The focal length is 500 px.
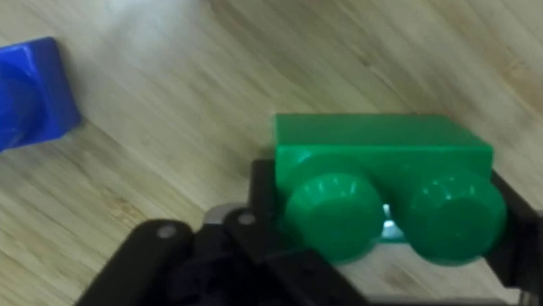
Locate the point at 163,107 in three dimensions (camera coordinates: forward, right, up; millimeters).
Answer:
(180, -39, 17)

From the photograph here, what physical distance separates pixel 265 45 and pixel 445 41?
6.4 centimetres

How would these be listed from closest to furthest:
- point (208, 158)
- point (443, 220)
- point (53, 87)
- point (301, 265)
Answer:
1. point (301, 265)
2. point (443, 220)
3. point (53, 87)
4. point (208, 158)

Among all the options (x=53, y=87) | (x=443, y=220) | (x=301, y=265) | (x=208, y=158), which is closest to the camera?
(x=301, y=265)

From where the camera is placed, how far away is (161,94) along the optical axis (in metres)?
0.179

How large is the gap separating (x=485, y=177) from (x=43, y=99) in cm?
13.7

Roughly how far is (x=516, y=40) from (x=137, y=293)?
0.152m

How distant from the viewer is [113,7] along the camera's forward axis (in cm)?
16.8

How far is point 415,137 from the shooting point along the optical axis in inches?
5.80

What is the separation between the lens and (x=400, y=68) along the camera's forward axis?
0.578 feet

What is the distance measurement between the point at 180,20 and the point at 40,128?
58 mm

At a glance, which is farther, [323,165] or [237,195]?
[237,195]

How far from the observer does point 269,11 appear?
16.9 cm

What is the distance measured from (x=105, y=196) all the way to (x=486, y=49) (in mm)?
151

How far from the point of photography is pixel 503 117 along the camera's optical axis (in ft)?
0.600

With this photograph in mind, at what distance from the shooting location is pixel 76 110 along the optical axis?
0.587 ft

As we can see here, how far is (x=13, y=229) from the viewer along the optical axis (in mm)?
196

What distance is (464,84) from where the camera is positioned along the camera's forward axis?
0.586 ft

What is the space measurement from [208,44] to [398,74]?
69mm

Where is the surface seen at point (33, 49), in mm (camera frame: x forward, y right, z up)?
(158, -75, 33)

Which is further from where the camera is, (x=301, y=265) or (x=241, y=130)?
(x=241, y=130)

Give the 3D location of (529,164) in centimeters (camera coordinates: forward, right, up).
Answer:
(18.9, 9.9, -0.4)

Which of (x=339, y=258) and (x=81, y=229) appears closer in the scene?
(x=339, y=258)
